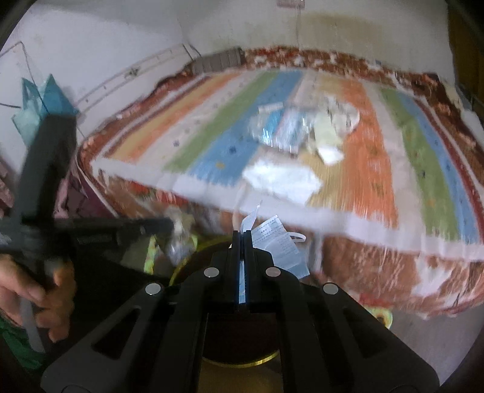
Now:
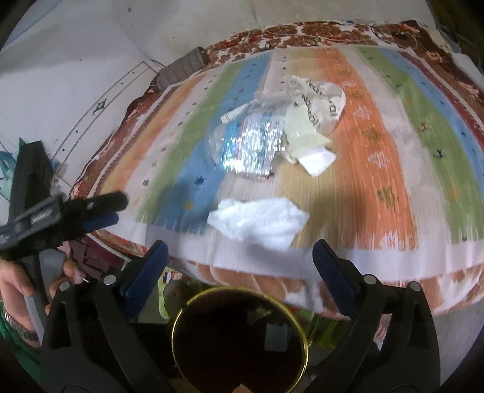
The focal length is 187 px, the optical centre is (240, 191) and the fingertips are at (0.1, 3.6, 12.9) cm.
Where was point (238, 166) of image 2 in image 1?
[275, 141]
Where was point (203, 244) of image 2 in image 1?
[231, 194]
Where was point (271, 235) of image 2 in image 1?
[294, 190]
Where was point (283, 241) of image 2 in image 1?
[303, 196]
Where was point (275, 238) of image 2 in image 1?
[297, 193]
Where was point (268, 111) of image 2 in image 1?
[302, 111]
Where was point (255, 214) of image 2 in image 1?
[283, 175]
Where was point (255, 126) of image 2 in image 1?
[293, 117]
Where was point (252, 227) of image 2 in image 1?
[280, 183]
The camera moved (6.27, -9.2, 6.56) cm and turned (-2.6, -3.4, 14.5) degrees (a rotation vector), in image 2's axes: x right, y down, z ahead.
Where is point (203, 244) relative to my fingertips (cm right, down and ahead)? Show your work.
Same point in image 1: (231, 194)
Lens distortion: small
Without the rotation = (231, 194) rotated by (2.6, 3.4, -14.5) degrees = (242, 186)
Disparity in y = 186 - 244 = -58 px
Pixels from centre = 186 - 191 = -5 px
Depth = (focal length · move down - pixels from centre · move ahead) / disparity = (187 · (-9.2) - (-5) · 6.56) / (-58) = (-1720.4 - (-32.8)) / (-58) = -1687.6 / (-58) = 29.1 cm
Right of the camera ≈ -6.0 cm
Down from the camera ≈ 8.6 cm
From the fingertips = (right, down, depth) - fingertips = (-6.0, 8.6, 29.1) - (0.1, 3.6, 12.9) = (-6.1, 5.0, 16.2) cm
Between the fingers? no
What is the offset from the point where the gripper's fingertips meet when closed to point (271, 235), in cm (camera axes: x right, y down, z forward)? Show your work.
Same point in image 1: (294, 190)
Lens distortion: small
Without the rotation = (294, 190) rotated by (2.6, 3.4, -14.5) degrees = (303, 166)
Disparity in y = 166 - 235 = -69 px
Pixels from centre = 166 - 191 = -25 px
Depth = (focal length · move down - pixels from centre · move ahead) / disparity = (187 · (-9.2) - (-25) · 6.56) / (-69) = (-1720.4 - (-164)) / (-69) = -1556.4 / (-69) = 22.6 cm
Right of the camera ≈ 3.9 cm
Down from the camera ≈ 5.5 cm
From the fingertips = (right, down, depth) - fingertips = (3.9, 5.5, 22.6) - (0.1, 3.6, 12.9) = (3.8, 1.9, 9.7) cm
Between the fingers? no
